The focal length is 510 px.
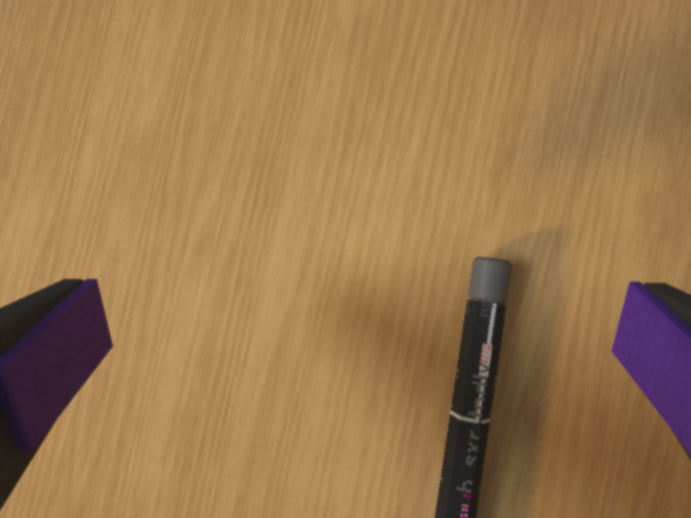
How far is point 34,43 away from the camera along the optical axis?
183 mm

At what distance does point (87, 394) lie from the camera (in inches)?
6.65

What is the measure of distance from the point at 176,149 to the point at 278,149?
36 millimetres

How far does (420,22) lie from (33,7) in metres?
0.141

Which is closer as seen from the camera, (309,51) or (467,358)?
(467,358)

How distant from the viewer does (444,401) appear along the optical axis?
0.145m

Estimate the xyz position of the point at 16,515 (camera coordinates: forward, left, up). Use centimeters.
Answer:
(17.1, 11.1, -8.7)

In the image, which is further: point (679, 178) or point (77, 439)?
point (77, 439)

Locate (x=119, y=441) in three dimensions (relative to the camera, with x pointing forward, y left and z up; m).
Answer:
(0.165, 0.074, -0.060)

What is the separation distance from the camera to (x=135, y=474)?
163mm

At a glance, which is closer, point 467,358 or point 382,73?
point 467,358

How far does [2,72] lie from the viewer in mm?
185

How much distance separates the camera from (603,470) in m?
0.135

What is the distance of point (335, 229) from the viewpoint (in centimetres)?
15.5

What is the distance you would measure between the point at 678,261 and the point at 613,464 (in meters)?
0.057

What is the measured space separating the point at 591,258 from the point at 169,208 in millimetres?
130

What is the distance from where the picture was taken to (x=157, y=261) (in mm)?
167
